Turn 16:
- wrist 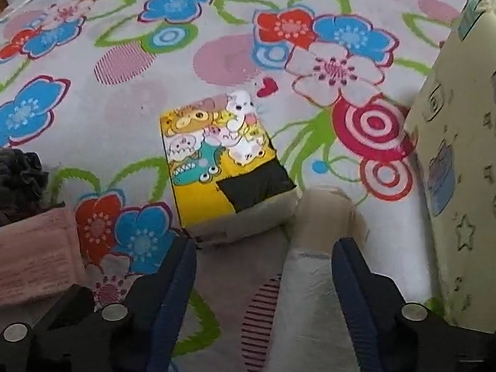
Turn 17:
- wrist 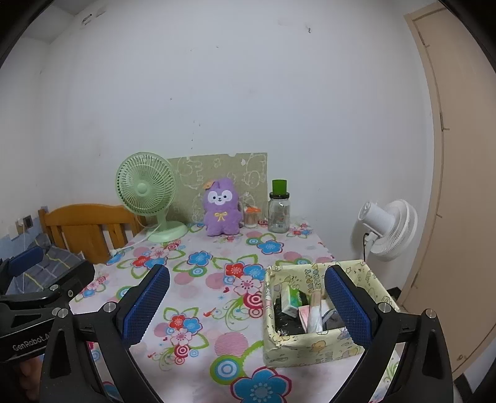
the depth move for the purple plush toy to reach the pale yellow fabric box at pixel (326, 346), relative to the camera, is closer
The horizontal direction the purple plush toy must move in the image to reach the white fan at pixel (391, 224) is right.
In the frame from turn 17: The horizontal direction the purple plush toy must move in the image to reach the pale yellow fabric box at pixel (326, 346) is right.
